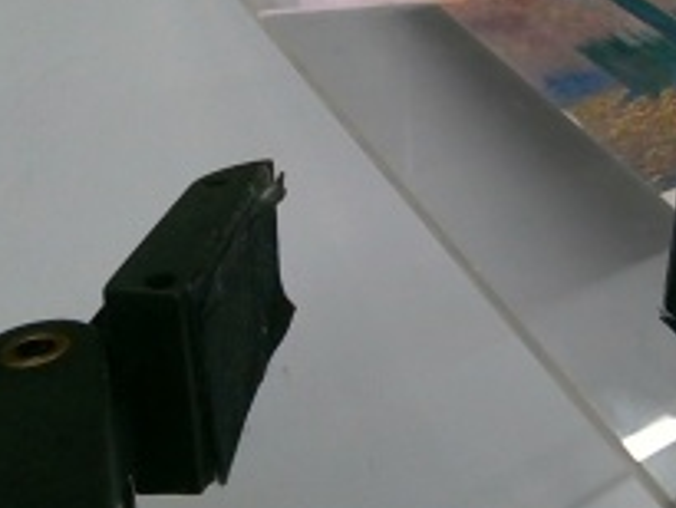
Input: How far from point (14,37) is point (126,192)?
Options: 8.1cm | 4.4cm
Output: 8.1cm
Input: What is the distance between the camera and point (361,90)?
Options: 219.2cm | 109.8cm | 55.0cm | 27.6cm
Output: 27.6cm
Input: Which one is less deep in the scene, point (14,37) or point (242,235)?
Options: point (14,37) | point (242,235)
Output: point (242,235)
Input: Measure point (427,225) to point (242,235), straight line.
Options: 11.7cm | 16.8cm | 24.3cm
Output: 16.8cm
Input: How do point (8,255) and point (377,159) compare, which is closer to the camera?
Options: point (377,159) | point (8,255)
Output: point (8,255)
Input: Could you check if point (126,192) is closer to the camera than 30cm?
Options: Yes | No
Output: Yes
Input: i need the depth for point (427,225)
Options: 35.2cm | 49.9cm | 24.9cm
Output: 24.9cm
Input: For the log: distance between point (361,90) and point (8,255)?
Options: 13.4cm | 1.7cm | 3.4cm | 6.7cm
Output: 13.4cm
